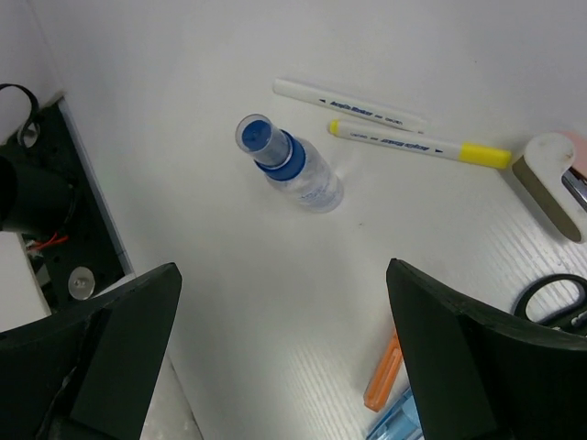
I want the one farther from the camera, the nudged bottle at pixel (289, 165) or the close-lying pens at pixel (417, 147).
(1) the close-lying pens
(2) the nudged bottle
Answer:
1
Tell me the distance from the viewpoint to pixel (413, 246).
(1) 16.0 cm
(2) 38.5 cm
(3) 59.6 cm
(4) 24.8 cm
Answer:
4
From the camera, how far is pixel (426, 236)?
(1) 42.4 cm
(2) 73.0 cm
(3) 24.6 cm
(4) 125.7 cm
Answer:
3
depth of pixel (468, 190)
(1) 11.0 cm
(2) 24.1 cm
Answer:
2
